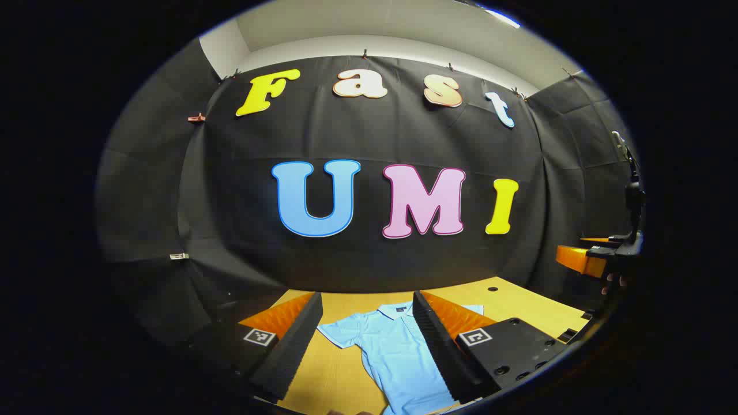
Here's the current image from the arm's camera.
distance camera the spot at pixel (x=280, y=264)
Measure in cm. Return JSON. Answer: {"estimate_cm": 68.6}
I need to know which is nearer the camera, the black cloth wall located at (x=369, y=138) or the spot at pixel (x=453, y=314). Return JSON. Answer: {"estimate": "spot at pixel (x=453, y=314)"}
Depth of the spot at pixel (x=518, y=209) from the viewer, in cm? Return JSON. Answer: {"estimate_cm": 71.2}
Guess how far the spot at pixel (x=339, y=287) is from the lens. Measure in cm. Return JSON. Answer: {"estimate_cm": 73.1}
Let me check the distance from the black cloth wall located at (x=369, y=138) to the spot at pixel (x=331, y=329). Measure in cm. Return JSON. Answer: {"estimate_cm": 77.5}
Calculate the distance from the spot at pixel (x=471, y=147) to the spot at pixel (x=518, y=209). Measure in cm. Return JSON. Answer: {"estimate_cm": 43.4}
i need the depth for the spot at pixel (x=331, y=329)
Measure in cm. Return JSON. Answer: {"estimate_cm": 46.8}
